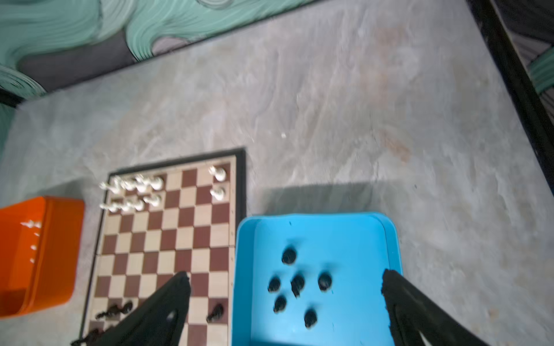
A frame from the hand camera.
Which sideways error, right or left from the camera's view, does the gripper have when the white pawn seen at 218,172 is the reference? right
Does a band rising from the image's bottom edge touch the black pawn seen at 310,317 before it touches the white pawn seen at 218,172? yes
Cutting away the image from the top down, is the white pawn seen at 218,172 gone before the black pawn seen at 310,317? yes
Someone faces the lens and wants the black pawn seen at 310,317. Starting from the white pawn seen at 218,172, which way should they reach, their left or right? left
